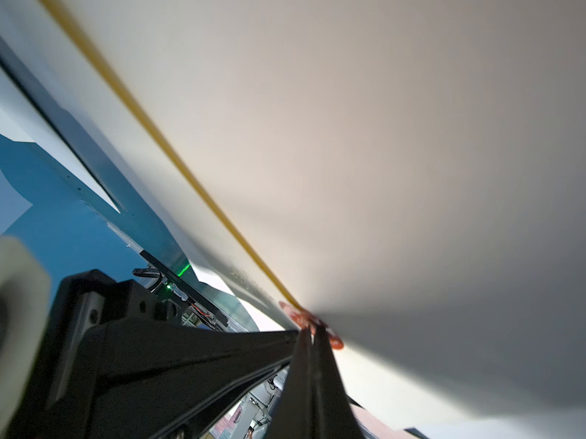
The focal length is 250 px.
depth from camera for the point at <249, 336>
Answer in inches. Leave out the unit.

4.0

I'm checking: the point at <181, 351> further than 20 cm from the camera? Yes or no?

no

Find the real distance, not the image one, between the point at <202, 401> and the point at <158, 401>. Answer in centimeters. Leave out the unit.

1.3

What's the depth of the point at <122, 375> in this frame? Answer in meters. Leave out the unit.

0.083

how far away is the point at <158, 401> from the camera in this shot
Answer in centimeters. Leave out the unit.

8.1

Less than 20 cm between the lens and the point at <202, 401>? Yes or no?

yes

